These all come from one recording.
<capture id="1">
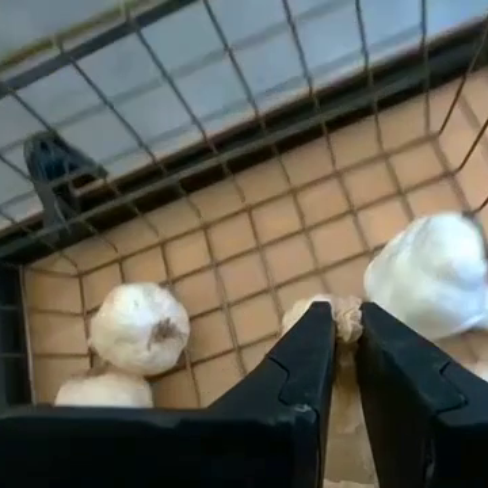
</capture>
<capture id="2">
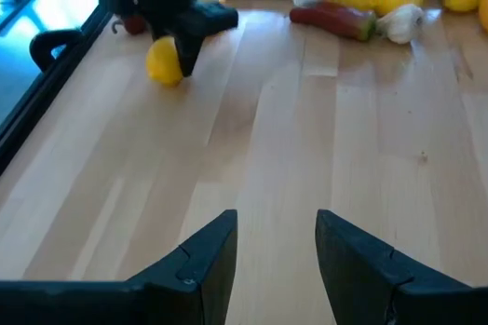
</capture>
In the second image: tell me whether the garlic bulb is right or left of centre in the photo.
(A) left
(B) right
B
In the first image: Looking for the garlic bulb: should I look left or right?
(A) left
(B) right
A
